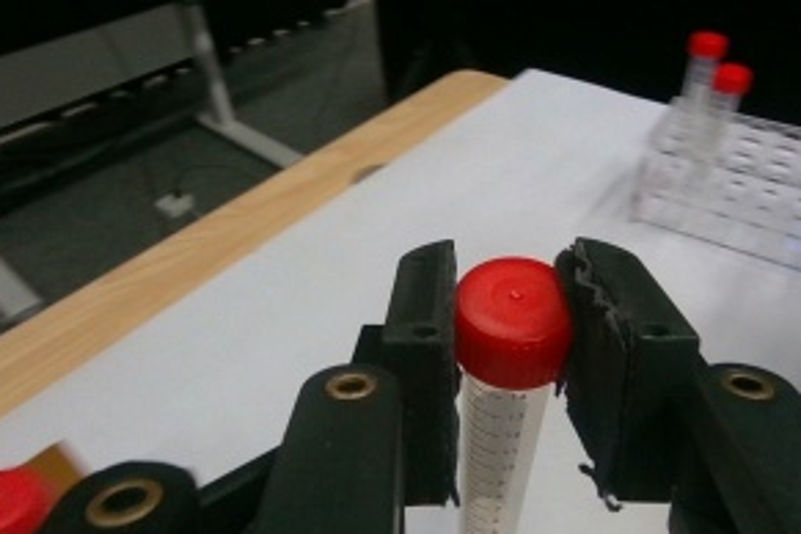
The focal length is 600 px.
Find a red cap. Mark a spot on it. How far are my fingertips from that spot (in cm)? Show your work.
Where the fingertips would meet: at (511, 308), depth ≈ 11.2 cm
Red cap: at (510, 304), depth ≈ 9.1 cm
Forward = object depth − fingertip depth = 9.1 − 11.2 = -2.1 cm
Right of the fingertips ≈ -0.2 cm
Down from the fingertips ≈ -0.2 cm
Straight-line distance = √(forward² + right² + down²) = √((-2.1)² + (-0.2)² + (-0.2)²) = 2.1 cm
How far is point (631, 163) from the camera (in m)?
0.531
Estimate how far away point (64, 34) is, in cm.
145.3
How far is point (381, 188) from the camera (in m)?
0.510
